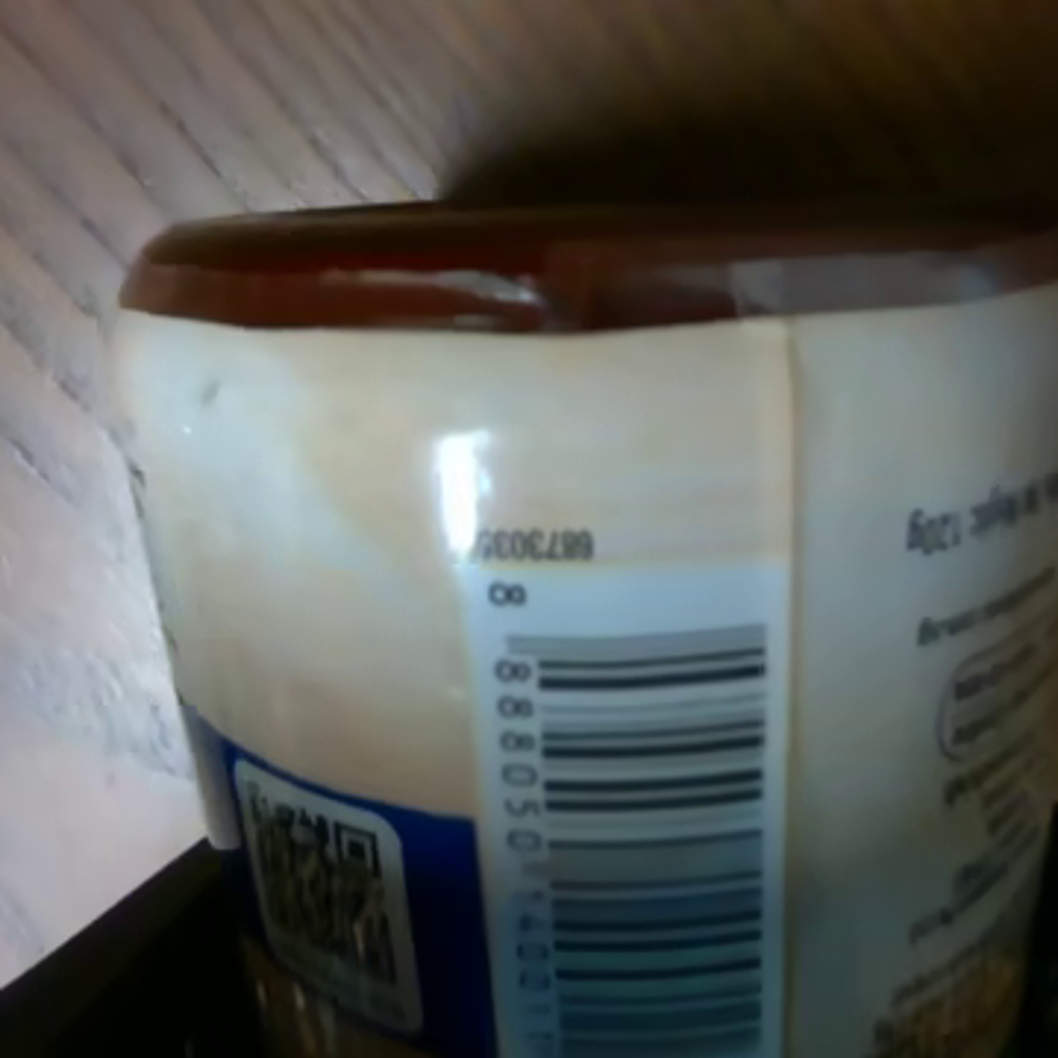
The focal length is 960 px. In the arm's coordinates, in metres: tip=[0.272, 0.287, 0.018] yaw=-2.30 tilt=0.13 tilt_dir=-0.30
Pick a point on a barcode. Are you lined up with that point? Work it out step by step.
Barcode: at (636, 853)
Where the gripper would land: (623, 730)
Offset right in the picture ≈ 0.004 m
Offset up in the picture ≈ 0.027 m (measured parallel to the ground, though from here the point appears below the landing spot)
Picture right, in the arm's axes = (cos(yaw), sin(yaw)) = (cos(-2.30), sin(-2.30)) = (-0.666, -0.746)
Picture up, in the arm's axes = (-sin(yaw), cos(yaw)) = (0.746, -0.666)
Move = offset right * picture right + offset up * picture up = 0.004 * (-0.666, -0.746) + 0.027 * (0.746, -0.666) = (0.017, -0.021) m
Goal = tip + move = (0.272, 0.287) + (0.017, -0.021) = (0.289, 0.266) m
Length of the move = sqrt(0.017^2 + (-0.021)^2) = 0.027 m
Lined up (within 0.02 m)? 0.027 >= 0.02, so no
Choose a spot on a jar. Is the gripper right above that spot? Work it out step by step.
Jar: at (621, 504)
Where the gripper would land: (623, 730)
Offset right in the picture ≈ 0.003 m
Offset up in the picture ≈ 0.048 m
Picture right, in the arm's axes = (cos(yaw), sin(yaw)) = (cos(-2.30), sin(-2.30)) = (-0.666, -0.746)
Picture up, in the arm's axes = (-sin(yaw), cos(yaw)) = (0.746, -0.666)
Move = offset right * picture right + offset up * picture up = 0.003 * (-0.666, -0.746) + 0.048 * (0.746, -0.666) = (0.034, -0.034) m
Goal = tip + move = (0.272, 0.287) + (0.034, -0.034) = (0.306, 0.253) m
Length of the move = sqrt(0.034^2 + (-0.034)^2) = 0.048 m
Lined up (within 0.02 m)? 0.048 >= 0.02, so no
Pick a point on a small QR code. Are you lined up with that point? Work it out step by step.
Small QR code: at (318, 880)
Where the gripper would land: (623, 730)
Offset right in the picture ≈ -0.016 m
Offset up in the picture ≈ 0.021 m (measured parallel to the ground, though from here the point appears below the landing spot)
Picture right, in the arm's axes = (cos(yaw), sin(yaw)) = (cos(-2.30), sin(-2.30)) = (-0.666, -0.746)
Picture up, in the arm's axes = (-sin(yaw), cos(yaw)) = (0.746, -0.666)
Move = offset right * picture right + offset up * picture up = -0.016 * (-0.666, -0.746) + 0.021 * (0.746, -0.666) = (0.026, -0.002) m
Goal = tip + move = (0.272, 0.287) + (0.026, -0.002) = (0.298, 0.285) m
Length of the move = sqrt(0.026^2 + (-0.002)^2) = 0.026 m
Lined up (within 0.02 m)? 0.026 >= 0.02, so no
